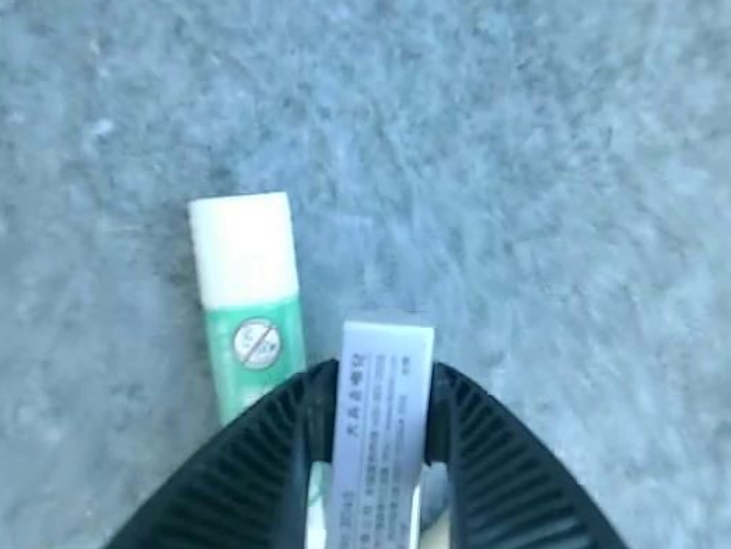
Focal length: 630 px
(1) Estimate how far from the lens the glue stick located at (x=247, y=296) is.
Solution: about 12.9 centimetres
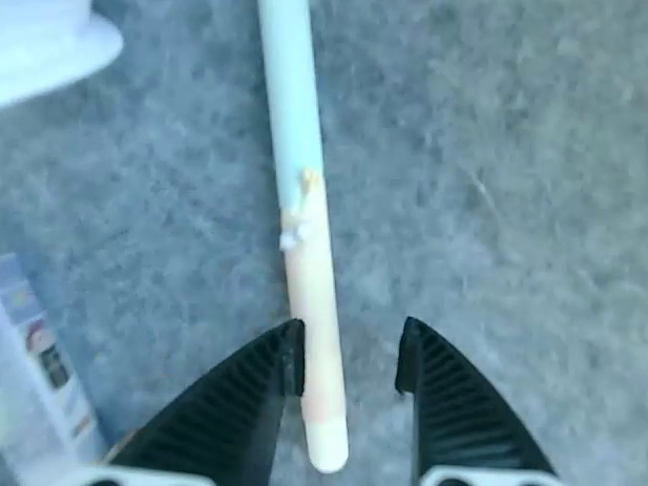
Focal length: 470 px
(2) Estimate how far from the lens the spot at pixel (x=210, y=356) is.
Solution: about 13.3 centimetres
